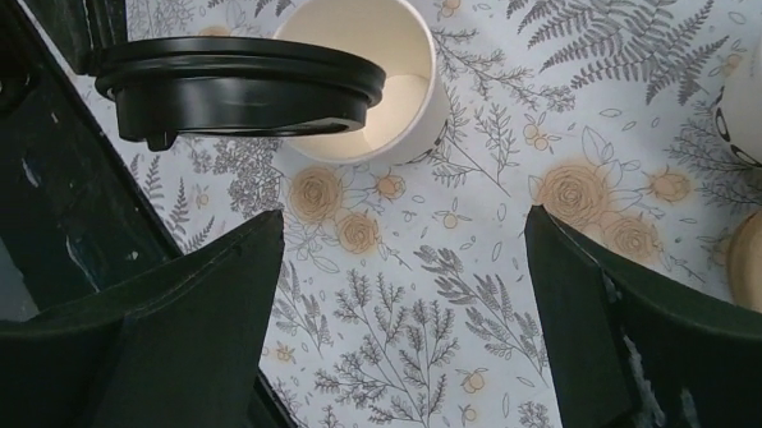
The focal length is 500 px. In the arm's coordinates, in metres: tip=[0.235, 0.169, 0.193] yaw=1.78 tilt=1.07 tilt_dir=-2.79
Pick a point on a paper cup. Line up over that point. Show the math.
Paper cup: pixel (365, 21)
Where the gripper would land: (480, 237)
Gap right in the image ≈ -0.049 m
Gap up in the image ≈ 0.113 m
Image right, in the arm's axes = (cos(yaw), sin(yaw)) = (cos(1.78), sin(1.78)) = (-0.208, 0.978)
Image up, in the arm's axes = (-sin(yaw), cos(yaw)) = (-0.978, -0.208)
Move = gap right × image right + gap up × image up = -0.049 × (-0.208, 0.978) + 0.113 × (-0.978, -0.208) = (-0.100, -0.071) m
Goal = tip + move = (0.235, 0.169) + (-0.100, -0.071) = (0.135, 0.098) m
Length of the move = √((-0.100)² + (-0.071)²) = 0.123 m
Lined up before the move (within 0.02 m)? 0.123 ≥ 0.02, so no
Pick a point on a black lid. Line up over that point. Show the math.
Black lid: pixel (171, 87)
Where the gripper would land: (480, 237)
Gap right in the image ≈ -0.052 m
Gap up in the image ≈ 0.033 m
Image right, in the arm's axes = (cos(yaw), sin(yaw)) = (cos(1.78), sin(1.78)) = (-0.208, 0.978)
Image up, in the arm's axes = (-sin(yaw), cos(yaw)) = (-0.978, -0.208)
Move = gap right × image right + gap up × image up = -0.052 × (-0.208, 0.978) + 0.033 × (-0.978, -0.208) = (-0.021, -0.058) m
Goal = tip + move = (0.235, 0.169) + (-0.021, -0.058) = (0.214, 0.111) m
Length of the move = √((-0.021)² + (-0.058)²) = 0.062 m
Lined up before the move (within 0.02 m)? 0.062 ≥ 0.02, so no
